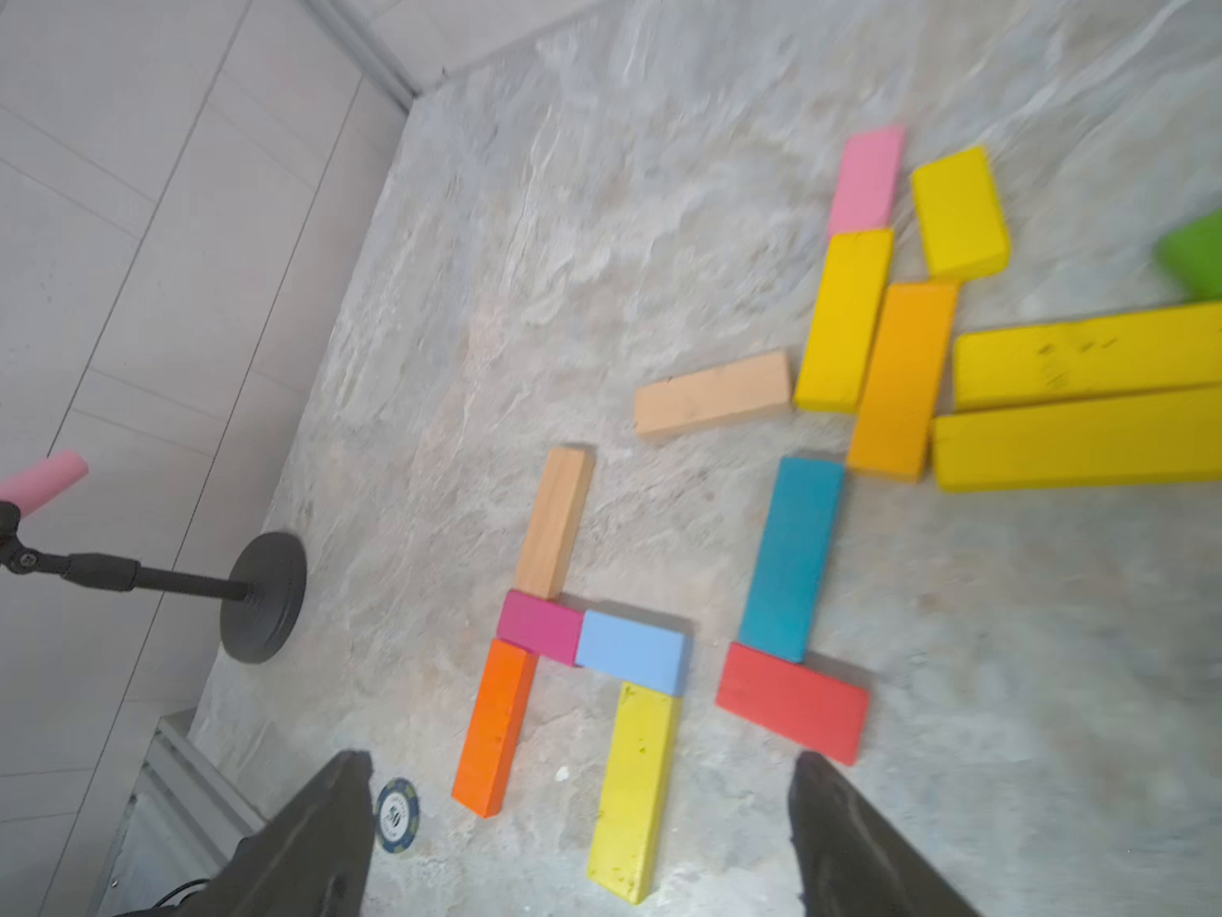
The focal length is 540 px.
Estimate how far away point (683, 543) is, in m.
0.30
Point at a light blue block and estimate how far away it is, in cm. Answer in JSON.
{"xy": [807, 493], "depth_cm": 26.0}
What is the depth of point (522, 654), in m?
0.33
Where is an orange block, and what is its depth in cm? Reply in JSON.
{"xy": [892, 433], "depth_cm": 24.7}
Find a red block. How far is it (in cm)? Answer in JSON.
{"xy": [812, 709], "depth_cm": 23.3}
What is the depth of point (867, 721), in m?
0.23
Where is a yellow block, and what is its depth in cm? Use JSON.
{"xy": [1157, 436], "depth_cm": 19.9}
